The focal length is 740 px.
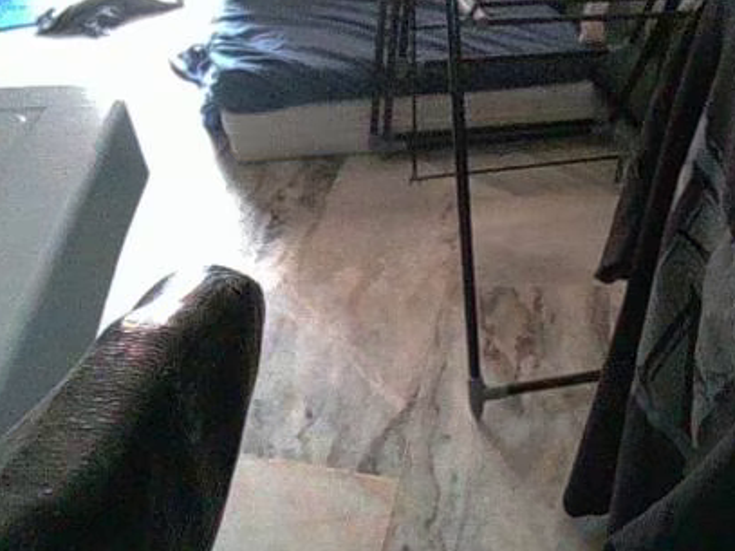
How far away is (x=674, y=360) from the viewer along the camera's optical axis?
636 mm

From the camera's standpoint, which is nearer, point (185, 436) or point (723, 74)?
point (185, 436)

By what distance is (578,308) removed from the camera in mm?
1257

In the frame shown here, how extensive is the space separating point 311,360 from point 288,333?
0.248 feet

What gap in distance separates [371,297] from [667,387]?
27.03 inches

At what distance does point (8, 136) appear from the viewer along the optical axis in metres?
0.324

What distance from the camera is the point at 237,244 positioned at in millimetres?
1418

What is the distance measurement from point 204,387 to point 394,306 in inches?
46.90

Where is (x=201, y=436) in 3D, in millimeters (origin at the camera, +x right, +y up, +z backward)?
(-17, -17, -79)

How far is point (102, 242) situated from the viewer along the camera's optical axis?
0.992 ft

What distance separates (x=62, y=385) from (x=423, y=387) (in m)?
1.069

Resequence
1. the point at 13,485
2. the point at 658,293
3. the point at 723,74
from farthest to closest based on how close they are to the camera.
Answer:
1. the point at 658,293
2. the point at 723,74
3. the point at 13,485

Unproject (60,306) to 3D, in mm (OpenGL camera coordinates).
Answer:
(-102, -10, -261)

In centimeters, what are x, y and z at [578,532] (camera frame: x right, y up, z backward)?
(27.1, -32.9, -92.6)

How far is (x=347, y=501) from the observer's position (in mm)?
981

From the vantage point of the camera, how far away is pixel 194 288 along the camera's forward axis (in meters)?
0.090

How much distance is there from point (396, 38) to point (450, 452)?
75.6 cm

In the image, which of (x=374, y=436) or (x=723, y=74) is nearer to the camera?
(x=723, y=74)

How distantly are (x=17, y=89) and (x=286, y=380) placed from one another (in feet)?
2.712

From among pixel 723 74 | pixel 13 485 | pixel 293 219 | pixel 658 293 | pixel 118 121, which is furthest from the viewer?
pixel 293 219

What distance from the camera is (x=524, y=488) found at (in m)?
0.979

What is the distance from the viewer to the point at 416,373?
1.147 metres

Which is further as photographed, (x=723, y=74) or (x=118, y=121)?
(x=723, y=74)
